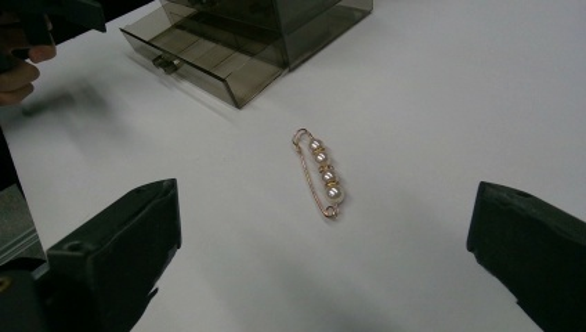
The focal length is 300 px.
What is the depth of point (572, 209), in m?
0.147
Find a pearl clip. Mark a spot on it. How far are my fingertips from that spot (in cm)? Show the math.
Where the fingertips would meet: at (316, 183), depth ~ 11.2 cm
Pearl clip: at (335, 190), depth ~ 17.8 cm
Ahead = object depth - fingertip depth = 17.8 - 11.2 = 6.6 cm
Right of the fingertips ~ 1.6 cm
Down from the fingertips ~ 0.8 cm
Straight-line distance = sqrt(ahead**2 + right**2 + down**2) = sqrt(6.6**2 + 1.6**2 + 0.8**2) = 6.8 cm
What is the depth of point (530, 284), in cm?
7.1
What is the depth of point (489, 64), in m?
0.229
